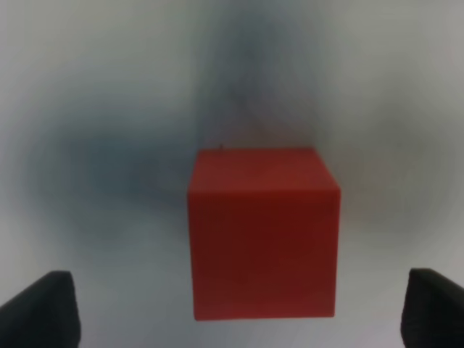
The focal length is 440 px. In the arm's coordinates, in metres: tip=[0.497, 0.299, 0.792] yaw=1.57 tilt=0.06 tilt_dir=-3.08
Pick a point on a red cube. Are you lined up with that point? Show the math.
Red cube: at (262, 232)
Spot straight below the gripper: (246, 253)
Gap right in the picture ≈ 0.005 m
Gap up in the picture ≈ 0.007 m
Picture right, in the arm's axes = (cos(yaw), sin(yaw)) = (cos(1.57), sin(1.57)) = (0.001, 1.000)
Picture up, in the arm's axes = (-sin(yaw), cos(yaw)) = (-1.000, 0.001)
Move = gap right × picture right + gap up × picture up = 0.005 × (0.001, 1.000) + 0.007 × (-1.000, 0.001) = (-0.007, 0.005) m
Target = tip + move = (0.497, 0.299) + (-0.007, 0.005) = (0.490, 0.304) m
Length of the move = √((-0.007)² + 0.005²) = 0.009 m
Lined up (within 0.02 m)? 0.009 < 0.02, so yes
